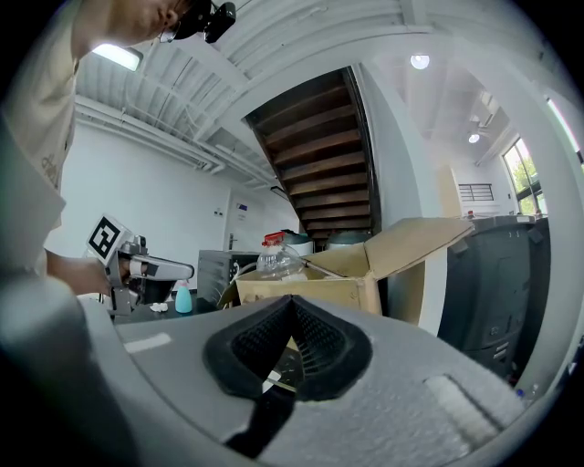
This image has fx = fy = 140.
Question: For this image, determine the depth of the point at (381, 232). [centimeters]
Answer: 67.2 centimeters.

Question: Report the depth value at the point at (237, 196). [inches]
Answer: 111.6 inches.

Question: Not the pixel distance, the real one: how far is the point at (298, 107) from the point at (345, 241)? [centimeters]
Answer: 147.3 centimeters.

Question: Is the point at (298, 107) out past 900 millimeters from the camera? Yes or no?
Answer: Yes.

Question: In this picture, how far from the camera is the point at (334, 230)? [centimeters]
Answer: 241.6 centimeters.

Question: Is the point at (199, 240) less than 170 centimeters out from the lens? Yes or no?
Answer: No.

